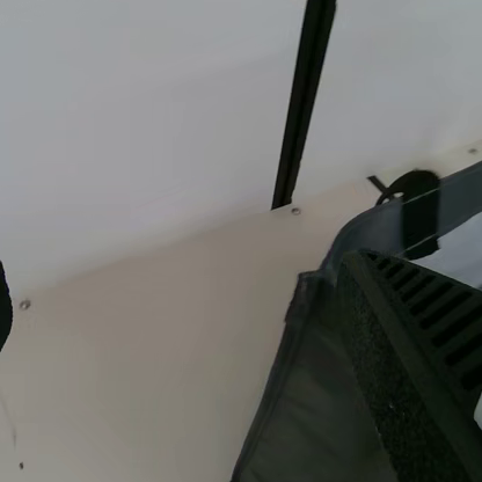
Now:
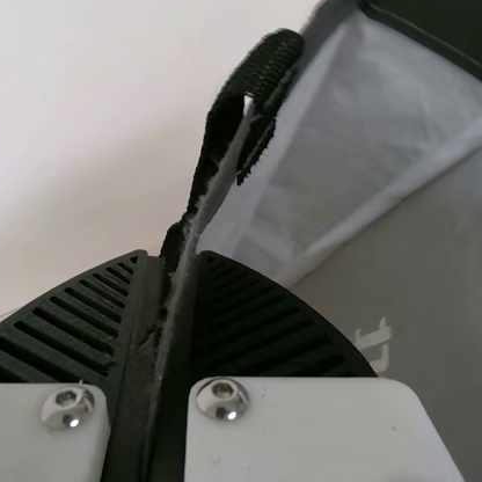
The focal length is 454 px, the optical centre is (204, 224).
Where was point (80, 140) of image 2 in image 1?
[54, 161]
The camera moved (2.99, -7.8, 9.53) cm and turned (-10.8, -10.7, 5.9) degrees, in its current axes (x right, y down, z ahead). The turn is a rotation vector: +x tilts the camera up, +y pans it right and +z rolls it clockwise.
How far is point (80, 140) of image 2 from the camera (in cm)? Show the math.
Same point in image 1: (54, 161)
Lens distortion: small
Without the rotation = (54, 161) rotated by (10.8, 10.7, -5.9) degrees = (129, 87)
Disparity in y = 87 − 140 = -53 px
Pixels from centre = 87 − 224 = -137 px
Depth = (focal length × move down − pixels from centre × move ahead) / disparity = (454 × (-7.8) − (-137) × 9.53) / (-53) = (-3541.2 − (-1305.61)) / (-53) = -2235.59 / (-53) = 42.2 cm
